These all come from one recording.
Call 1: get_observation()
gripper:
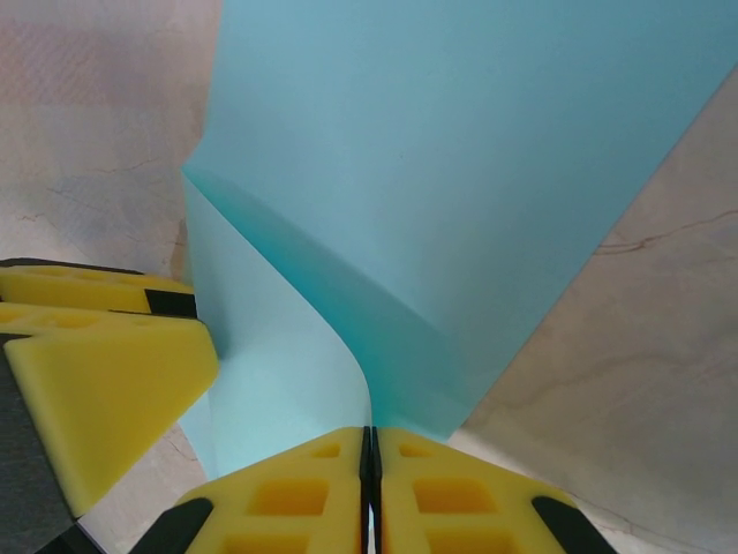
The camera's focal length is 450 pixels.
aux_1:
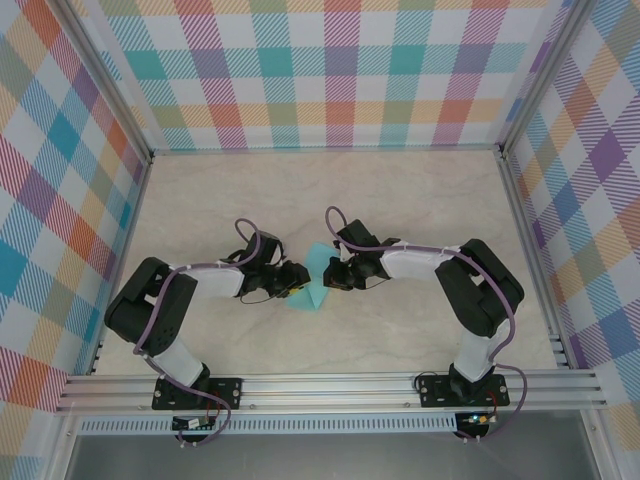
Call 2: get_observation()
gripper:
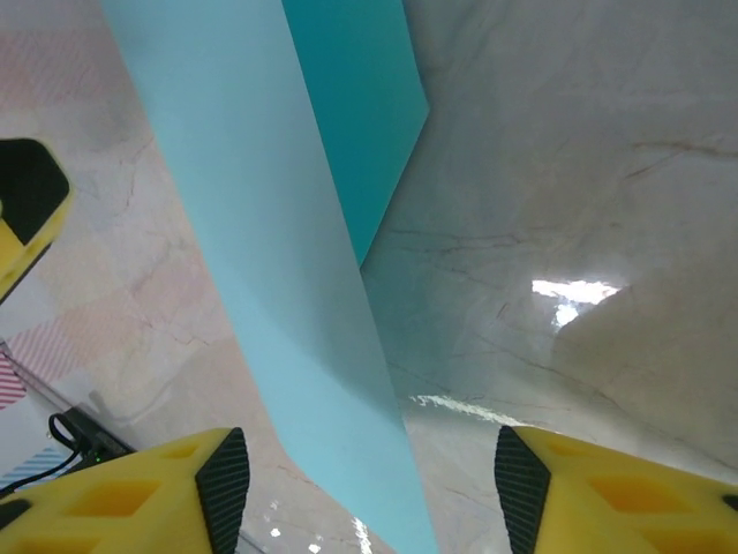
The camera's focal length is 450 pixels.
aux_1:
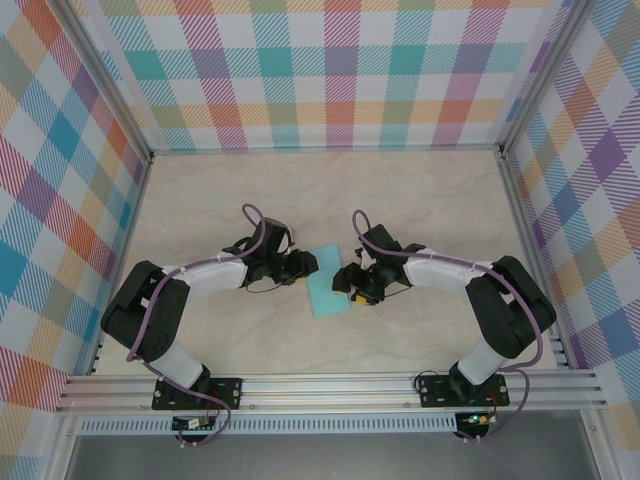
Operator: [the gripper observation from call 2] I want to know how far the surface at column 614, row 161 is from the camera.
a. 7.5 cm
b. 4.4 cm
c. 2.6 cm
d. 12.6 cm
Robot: a
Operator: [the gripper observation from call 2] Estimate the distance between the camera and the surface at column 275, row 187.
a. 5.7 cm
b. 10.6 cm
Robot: b
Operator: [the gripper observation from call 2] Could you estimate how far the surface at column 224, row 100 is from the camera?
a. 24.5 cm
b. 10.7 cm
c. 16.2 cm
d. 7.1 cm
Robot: b
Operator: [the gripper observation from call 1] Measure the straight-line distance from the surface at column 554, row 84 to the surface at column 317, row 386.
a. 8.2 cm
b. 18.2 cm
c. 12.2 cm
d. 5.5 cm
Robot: a
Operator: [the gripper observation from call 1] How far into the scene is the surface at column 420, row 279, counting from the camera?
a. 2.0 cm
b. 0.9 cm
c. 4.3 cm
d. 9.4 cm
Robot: d
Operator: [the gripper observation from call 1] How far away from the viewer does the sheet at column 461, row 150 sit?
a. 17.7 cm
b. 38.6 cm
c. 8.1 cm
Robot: c
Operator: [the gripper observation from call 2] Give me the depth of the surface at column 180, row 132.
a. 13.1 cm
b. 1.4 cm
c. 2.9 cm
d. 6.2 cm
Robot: a
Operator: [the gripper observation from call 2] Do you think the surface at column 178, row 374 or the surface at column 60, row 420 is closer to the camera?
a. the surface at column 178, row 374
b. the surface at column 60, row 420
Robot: a
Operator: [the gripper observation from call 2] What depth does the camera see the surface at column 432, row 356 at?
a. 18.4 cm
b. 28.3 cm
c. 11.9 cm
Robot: c
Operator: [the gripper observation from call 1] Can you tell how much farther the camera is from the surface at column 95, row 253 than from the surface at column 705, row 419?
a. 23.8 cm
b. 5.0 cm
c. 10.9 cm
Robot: c
